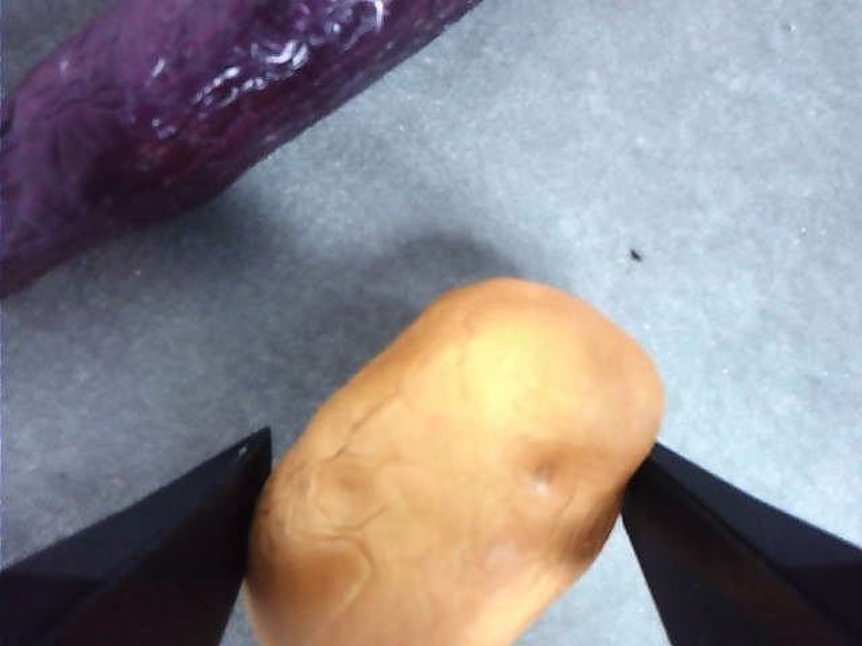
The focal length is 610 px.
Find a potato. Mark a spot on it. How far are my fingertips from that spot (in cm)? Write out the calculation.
Where the fingertips would meet: pixel (440, 447), depth ≈ 13.3 cm
Potato: pixel (458, 458), depth ≈ 9.8 cm
Ahead = object depth - fingertip depth = 9.8 - 13.3 = -3.5 cm
Right of the fingertips ≈ 0.3 cm
Down from the fingertips ≈ -0.5 cm
Straight-line distance = √(ahead² + right² + down²) = √((-3.5)² + 0.3² + (-0.5)²) = 3.5 cm
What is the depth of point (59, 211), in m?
0.115
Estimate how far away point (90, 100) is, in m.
0.112
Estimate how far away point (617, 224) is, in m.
0.162
